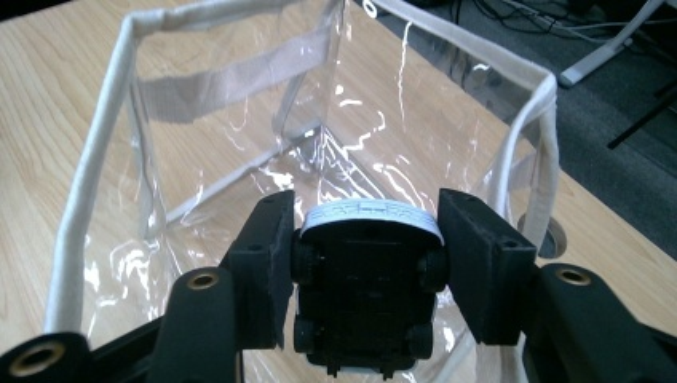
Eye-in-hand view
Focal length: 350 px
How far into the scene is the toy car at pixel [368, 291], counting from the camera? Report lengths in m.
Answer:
0.093 meters
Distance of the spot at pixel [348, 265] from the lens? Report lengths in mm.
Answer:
92 millimeters
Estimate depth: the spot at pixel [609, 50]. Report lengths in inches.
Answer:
55.9 inches
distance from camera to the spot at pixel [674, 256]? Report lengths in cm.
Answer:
105.2 centimeters
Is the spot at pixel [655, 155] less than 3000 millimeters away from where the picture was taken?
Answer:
yes
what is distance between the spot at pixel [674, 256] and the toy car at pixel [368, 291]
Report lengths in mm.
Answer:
1409 millimeters
